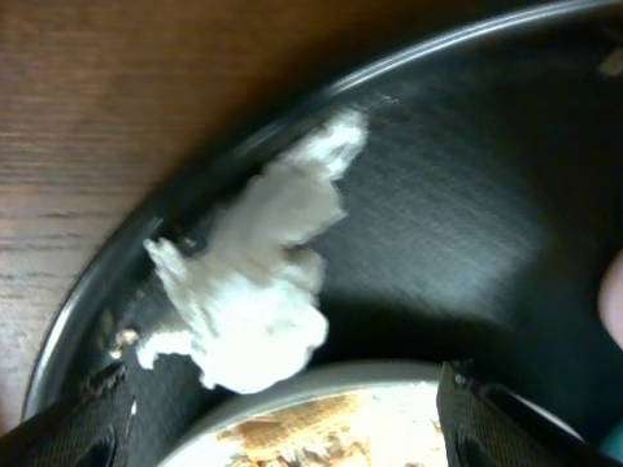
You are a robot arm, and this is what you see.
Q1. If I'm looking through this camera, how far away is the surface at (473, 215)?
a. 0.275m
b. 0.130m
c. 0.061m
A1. b. 0.130m

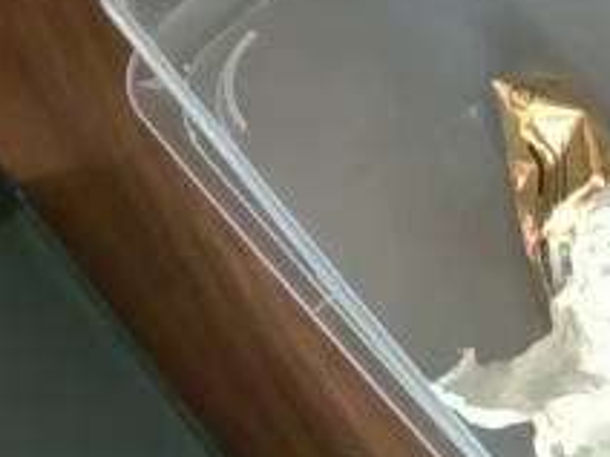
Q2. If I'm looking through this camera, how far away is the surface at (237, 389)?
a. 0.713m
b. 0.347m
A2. b. 0.347m

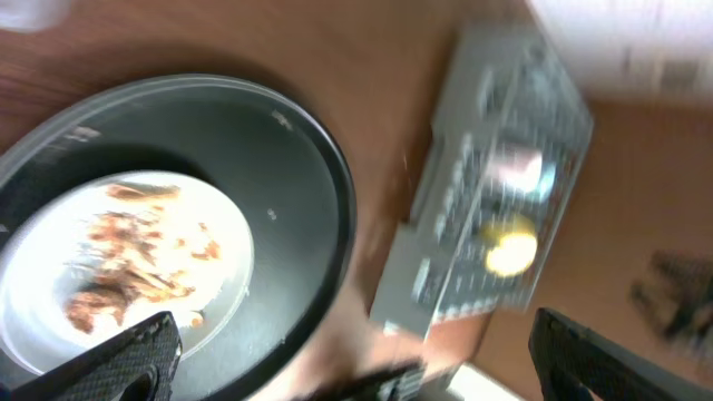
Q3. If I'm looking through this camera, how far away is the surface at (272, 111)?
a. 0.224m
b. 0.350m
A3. b. 0.350m

